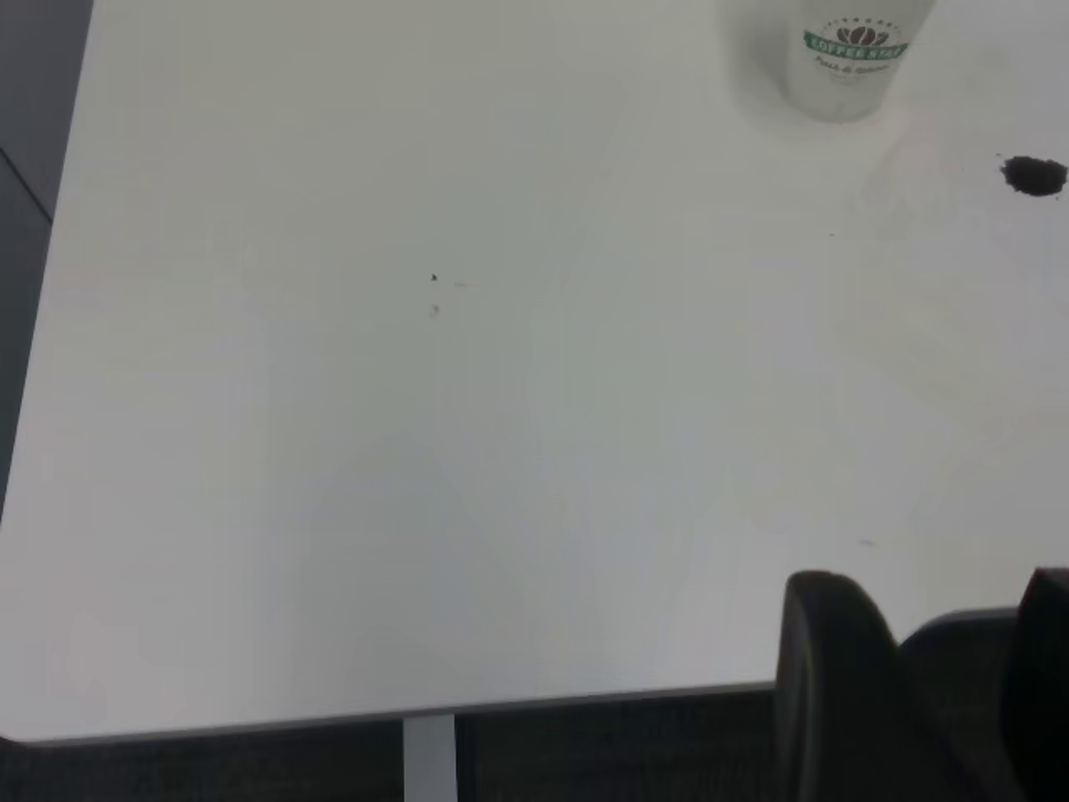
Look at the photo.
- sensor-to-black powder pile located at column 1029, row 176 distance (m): 0.59
